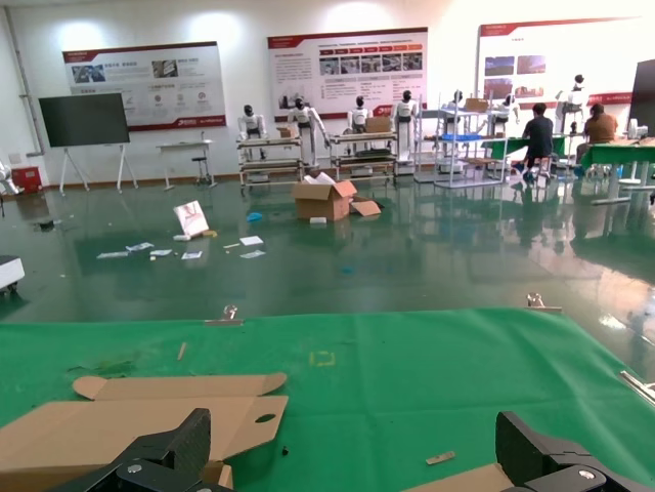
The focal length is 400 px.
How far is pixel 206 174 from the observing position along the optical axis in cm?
732.0

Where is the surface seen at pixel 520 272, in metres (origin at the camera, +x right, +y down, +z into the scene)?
(1.517, 0.187, 3.177)

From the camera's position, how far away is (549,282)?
9.779 feet

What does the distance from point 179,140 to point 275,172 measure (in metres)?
1.937

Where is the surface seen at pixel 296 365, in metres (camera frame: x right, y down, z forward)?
(-0.051, 0.179, 0.614)

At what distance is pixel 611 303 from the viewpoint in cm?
263.0

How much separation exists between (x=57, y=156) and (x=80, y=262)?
457.4 centimetres

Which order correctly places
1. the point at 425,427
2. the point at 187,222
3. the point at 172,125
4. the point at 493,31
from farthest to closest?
the point at 172,125 → the point at 493,31 → the point at 187,222 → the point at 425,427

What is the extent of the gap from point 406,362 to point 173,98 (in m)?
7.641

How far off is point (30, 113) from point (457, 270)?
7.482 metres

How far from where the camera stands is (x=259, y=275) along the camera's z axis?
10.565ft

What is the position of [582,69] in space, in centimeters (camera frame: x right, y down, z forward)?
(416.0, -294.5, 651.6)

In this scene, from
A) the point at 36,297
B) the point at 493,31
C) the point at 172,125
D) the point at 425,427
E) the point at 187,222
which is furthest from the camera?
the point at 172,125

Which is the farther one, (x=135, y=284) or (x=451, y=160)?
(x=451, y=160)

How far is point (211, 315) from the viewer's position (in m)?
2.615

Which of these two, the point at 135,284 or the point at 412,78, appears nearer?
the point at 135,284

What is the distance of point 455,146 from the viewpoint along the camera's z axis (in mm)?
6364

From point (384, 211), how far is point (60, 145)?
19.134 feet

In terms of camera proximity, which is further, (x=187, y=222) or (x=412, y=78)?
(x=412, y=78)

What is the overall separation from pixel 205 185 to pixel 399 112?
3702mm

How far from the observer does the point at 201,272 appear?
3323 mm

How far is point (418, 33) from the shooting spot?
6.826 meters

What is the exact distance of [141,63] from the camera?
686.2 centimetres
